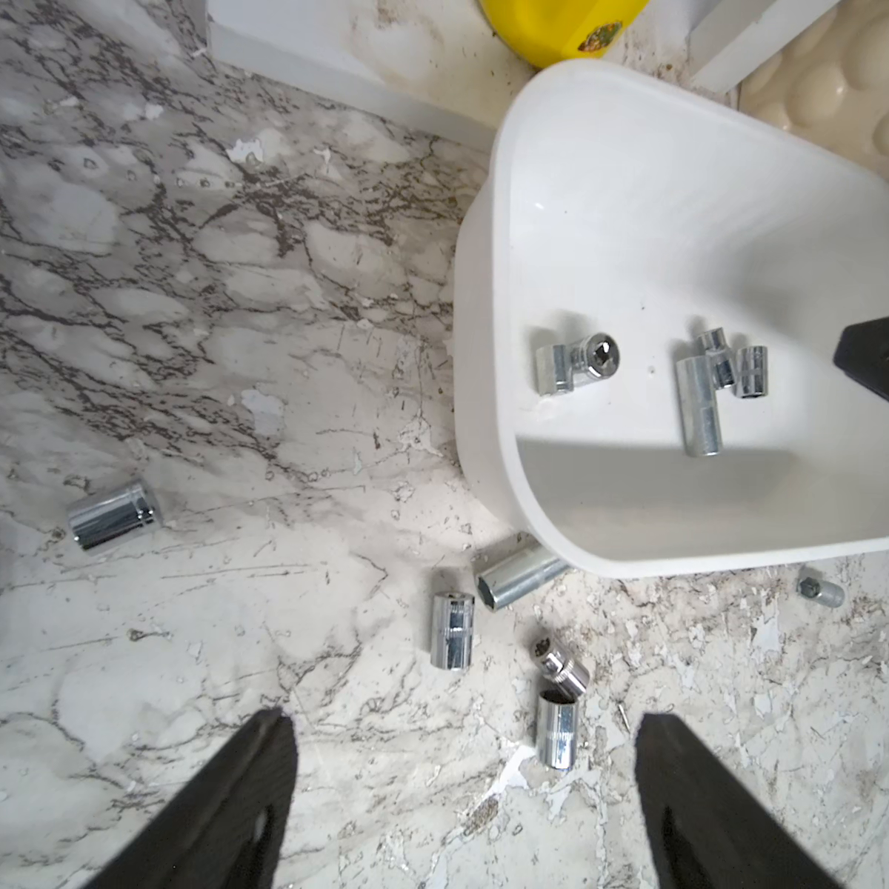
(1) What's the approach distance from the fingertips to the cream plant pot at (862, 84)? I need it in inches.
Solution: 7.9 inches.
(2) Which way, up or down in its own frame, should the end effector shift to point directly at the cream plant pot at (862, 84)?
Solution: Up.
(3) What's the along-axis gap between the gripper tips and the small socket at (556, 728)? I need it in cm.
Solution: 7.8 centimeters.
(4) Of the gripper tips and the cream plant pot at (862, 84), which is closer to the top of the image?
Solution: The cream plant pot at (862, 84).
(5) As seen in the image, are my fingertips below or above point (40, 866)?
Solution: Above.
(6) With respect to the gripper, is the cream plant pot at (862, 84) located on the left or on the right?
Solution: Right.
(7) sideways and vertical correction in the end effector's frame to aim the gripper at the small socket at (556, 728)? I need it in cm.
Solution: 4.0 centimeters to the right / 10.6 centimeters down.
